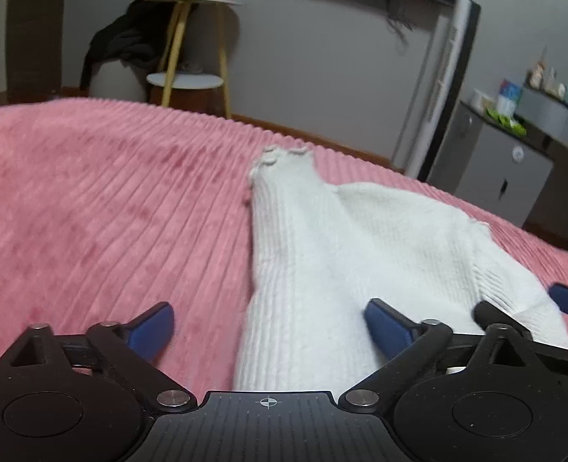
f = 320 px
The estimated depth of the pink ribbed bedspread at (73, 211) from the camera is 19.3 cm.
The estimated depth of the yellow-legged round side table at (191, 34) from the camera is 143.1 cm.
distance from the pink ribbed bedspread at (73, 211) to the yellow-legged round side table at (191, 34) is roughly 164.9 cm
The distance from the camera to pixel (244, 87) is 159.3 cm.
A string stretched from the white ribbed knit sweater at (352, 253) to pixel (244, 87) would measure 164.8 cm.
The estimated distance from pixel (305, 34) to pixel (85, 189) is 151.6 cm.
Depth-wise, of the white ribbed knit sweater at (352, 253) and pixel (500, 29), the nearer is the white ribbed knit sweater at (352, 253).
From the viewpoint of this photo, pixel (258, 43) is 144.4 cm away.
